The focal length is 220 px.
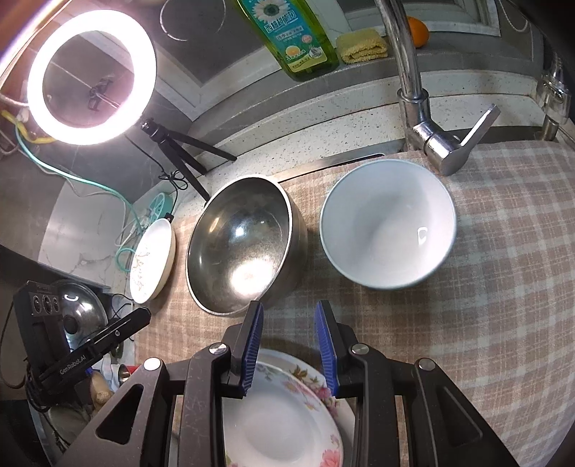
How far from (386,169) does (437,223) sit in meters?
0.065

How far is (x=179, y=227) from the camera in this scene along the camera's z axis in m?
0.400

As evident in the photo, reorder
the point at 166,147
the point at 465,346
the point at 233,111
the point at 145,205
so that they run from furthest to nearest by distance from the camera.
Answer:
the point at 145,205 > the point at 233,111 > the point at 166,147 > the point at 465,346

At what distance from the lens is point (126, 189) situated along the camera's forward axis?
0.541 meters

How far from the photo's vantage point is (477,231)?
0.518ft

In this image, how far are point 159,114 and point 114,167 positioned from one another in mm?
218

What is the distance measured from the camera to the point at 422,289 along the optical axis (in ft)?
0.568

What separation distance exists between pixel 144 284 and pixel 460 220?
54.9 cm

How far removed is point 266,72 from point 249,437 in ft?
2.032

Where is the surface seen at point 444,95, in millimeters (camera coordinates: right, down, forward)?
(267, -267, 239)

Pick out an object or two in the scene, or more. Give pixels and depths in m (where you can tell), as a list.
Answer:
- tap (431, 132): 0.171 m
- ring light (91, 75)
- plate (346, 412): 0.147 m
- yellow cloth (363, 45)
- pale blue bowl (388, 223): 0.184 m

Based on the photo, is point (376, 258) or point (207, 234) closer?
point (376, 258)

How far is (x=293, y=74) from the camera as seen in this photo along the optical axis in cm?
27.3

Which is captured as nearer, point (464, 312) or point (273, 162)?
point (464, 312)

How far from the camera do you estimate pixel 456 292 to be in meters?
0.157

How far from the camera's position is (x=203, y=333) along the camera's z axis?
0.936 feet

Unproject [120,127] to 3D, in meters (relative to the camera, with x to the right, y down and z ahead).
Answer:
(-0.281, -0.205, 0.249)

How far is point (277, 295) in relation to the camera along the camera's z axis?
0.187 m
